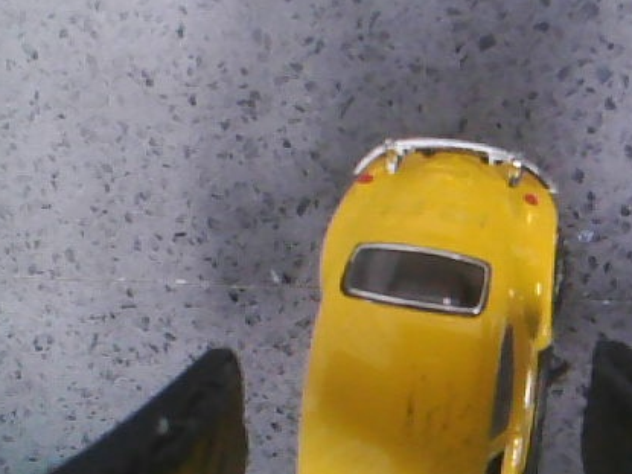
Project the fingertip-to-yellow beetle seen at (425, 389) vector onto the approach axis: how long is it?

It's 0.9 cm.

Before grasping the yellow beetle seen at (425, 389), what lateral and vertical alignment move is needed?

Shift 0.4 cm to the right and 0.3 cm up.

